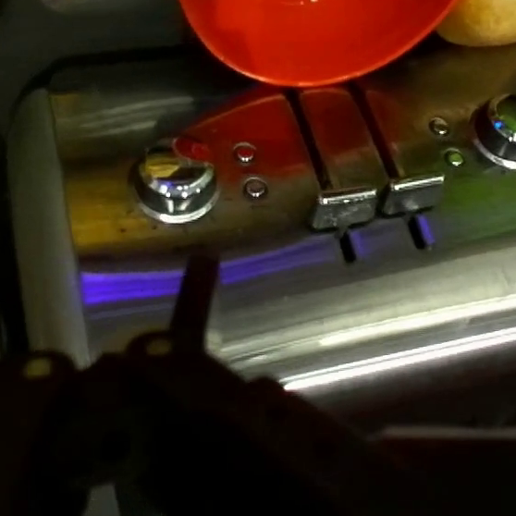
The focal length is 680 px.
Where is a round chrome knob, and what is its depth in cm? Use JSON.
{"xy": [511, 122], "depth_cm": 31.8}
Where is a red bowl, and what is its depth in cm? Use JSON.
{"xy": [301, 25], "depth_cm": 33.2}
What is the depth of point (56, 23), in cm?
32.0
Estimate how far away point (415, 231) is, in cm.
30.0
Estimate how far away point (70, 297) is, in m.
0.260
